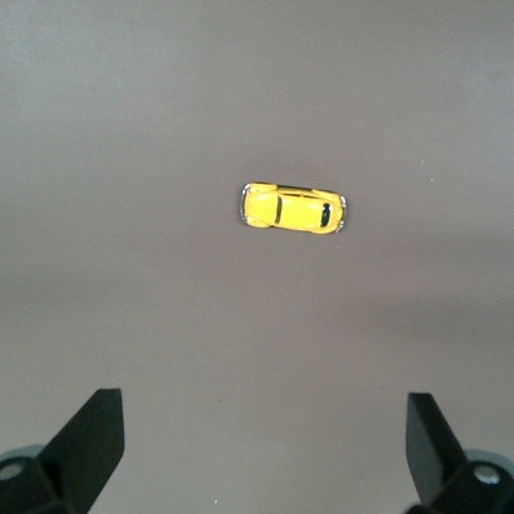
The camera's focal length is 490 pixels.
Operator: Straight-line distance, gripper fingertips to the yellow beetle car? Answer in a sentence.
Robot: The straight-line distance between the gripper tips and the yellow beetle car is 357 mm.
